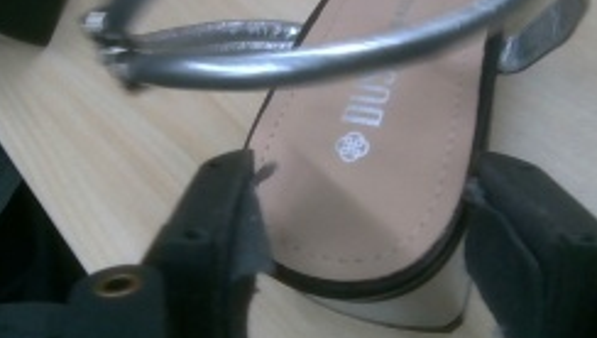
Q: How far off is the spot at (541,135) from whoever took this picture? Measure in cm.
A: 15.8 cm.
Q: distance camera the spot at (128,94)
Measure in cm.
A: 21.6 cm.
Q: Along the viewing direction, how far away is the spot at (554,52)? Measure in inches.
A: 6.5 in.
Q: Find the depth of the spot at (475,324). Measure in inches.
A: 5.7 in.
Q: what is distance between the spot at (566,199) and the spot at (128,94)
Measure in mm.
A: 178 mm.
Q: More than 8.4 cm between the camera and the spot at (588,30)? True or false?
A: True.
